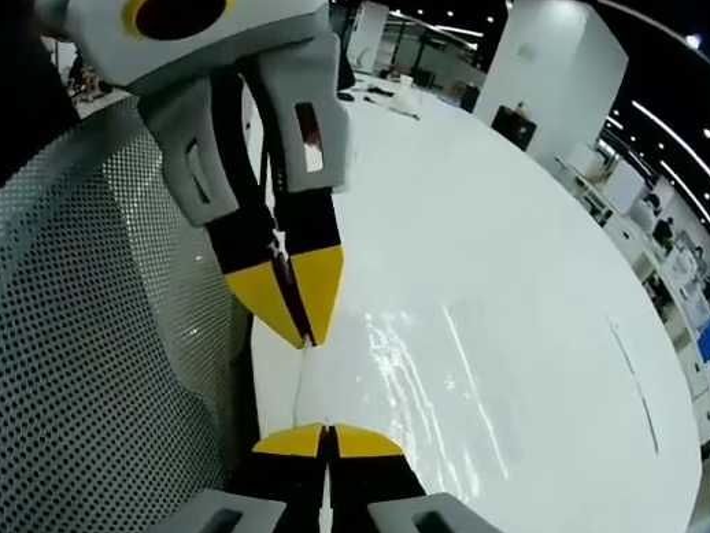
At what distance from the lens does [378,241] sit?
0.31 metres

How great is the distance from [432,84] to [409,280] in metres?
5.48

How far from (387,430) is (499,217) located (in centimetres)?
42.8

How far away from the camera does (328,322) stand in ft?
0.42

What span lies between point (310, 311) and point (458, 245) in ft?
0.93

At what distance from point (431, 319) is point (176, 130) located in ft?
0.79

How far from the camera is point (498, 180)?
0.63m

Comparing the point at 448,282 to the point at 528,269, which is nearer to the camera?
the point at 448,282

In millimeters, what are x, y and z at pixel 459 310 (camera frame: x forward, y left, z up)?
(277, -107, -43)

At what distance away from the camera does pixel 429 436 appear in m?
0.18

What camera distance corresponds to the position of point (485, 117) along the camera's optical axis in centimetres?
236.0

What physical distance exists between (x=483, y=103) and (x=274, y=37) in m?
3.09

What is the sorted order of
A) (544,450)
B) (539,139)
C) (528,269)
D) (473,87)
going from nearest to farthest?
(544,450), (528,269), (539,139), (473,87)

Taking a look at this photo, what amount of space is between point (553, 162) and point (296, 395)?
8.699 ft

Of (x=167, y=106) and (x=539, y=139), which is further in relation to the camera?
(x=539, y=139)

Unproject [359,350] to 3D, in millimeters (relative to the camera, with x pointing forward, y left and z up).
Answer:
(216, -4, -64)

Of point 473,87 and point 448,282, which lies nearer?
point 448,282

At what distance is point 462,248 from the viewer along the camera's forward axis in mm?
355

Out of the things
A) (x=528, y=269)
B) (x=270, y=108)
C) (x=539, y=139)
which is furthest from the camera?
(x=539, y=139)

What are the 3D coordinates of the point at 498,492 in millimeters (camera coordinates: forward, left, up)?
(154, -120, -173)

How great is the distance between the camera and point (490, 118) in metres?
2.31

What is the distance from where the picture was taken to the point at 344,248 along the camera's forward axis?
0.29 metres

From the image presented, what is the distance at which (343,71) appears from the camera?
0.10 m
